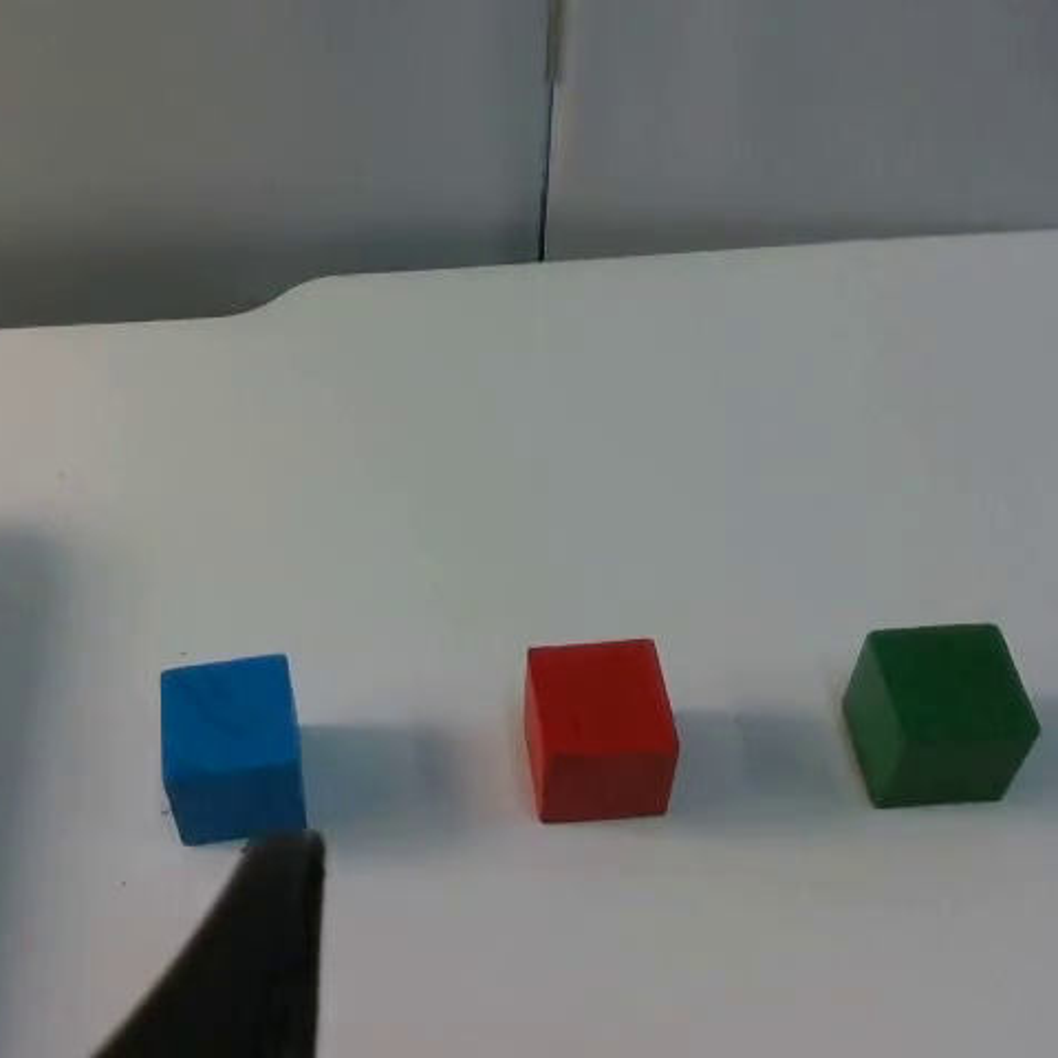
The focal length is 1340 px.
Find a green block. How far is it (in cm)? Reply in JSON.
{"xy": [942, 726], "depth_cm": 46.9}
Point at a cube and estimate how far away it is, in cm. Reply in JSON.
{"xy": [232, 772], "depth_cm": 47.2}
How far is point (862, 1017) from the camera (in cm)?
45.4
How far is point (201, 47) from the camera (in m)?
0.655
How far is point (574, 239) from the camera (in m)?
0.750
